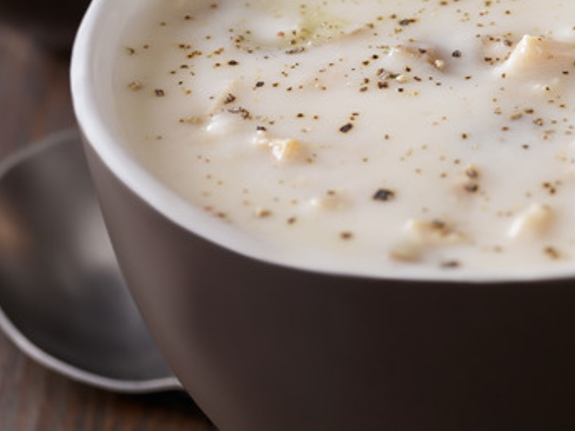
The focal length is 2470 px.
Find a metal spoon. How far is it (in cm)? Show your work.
Pixel: (59, 271)
Edge pixels: (5, 161), (119, 391)
Size in the image = √((119 - 5)² + (391 - 161)²) = 257 px
Physical size ≈ 4.2 cm
Distance from the camera = focal length · physical size / size in the image = 2470 · 4.2 / 257 = 40.4 cm
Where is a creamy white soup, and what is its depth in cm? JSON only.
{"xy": [545, 60], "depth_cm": 34.1}
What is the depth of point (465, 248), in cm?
31.0
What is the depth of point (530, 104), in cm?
33.5
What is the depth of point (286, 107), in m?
0.340
